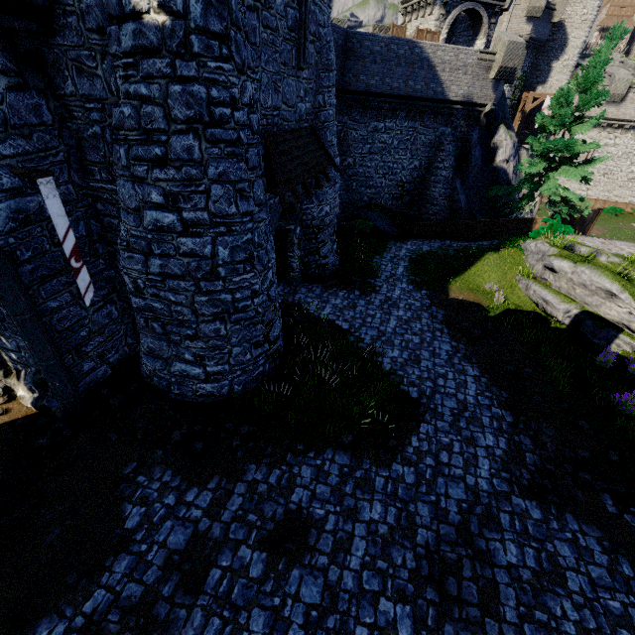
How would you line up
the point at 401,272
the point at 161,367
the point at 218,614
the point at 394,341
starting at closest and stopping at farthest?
the point at 218,614
the point at 161,367
the point at 394,341
the point at 401,272

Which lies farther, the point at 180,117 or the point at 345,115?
the point at 345,115

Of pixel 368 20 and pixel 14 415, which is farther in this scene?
pixel 368 20

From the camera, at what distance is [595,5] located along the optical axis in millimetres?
31750

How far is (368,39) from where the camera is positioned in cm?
1725

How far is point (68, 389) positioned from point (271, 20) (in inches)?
425

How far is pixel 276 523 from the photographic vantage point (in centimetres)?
671

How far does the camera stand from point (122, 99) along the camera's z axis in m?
6.19

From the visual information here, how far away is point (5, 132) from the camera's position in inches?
236

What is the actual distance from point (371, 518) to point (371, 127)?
21346mm

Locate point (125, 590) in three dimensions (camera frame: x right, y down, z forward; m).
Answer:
(-3.42, 4.87, 5.65)

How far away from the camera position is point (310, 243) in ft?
49.5

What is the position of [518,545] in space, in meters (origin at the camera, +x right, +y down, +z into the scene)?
(4.19, 4.75, 6.62)

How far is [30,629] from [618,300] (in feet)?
59.3

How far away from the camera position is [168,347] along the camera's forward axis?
8930 mm

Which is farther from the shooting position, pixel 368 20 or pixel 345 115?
pixel 368 20

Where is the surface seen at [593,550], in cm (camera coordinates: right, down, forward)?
(569, 479, 654)

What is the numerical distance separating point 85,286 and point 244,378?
454 centimetres

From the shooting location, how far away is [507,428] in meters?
9.10

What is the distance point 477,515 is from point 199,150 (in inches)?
387

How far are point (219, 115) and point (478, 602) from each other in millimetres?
10338

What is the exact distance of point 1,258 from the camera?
6184 mm

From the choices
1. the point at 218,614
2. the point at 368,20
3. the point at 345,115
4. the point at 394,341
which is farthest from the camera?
the point at 368,20
